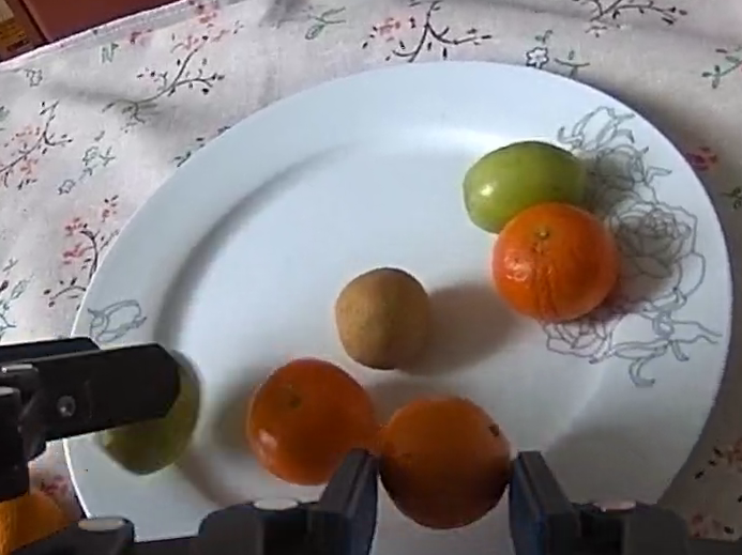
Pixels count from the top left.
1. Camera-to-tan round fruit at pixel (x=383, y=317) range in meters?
0.21
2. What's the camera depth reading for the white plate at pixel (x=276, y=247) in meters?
0.26
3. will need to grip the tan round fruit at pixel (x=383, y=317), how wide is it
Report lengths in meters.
0.03
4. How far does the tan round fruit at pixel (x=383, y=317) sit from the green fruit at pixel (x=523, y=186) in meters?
0.05
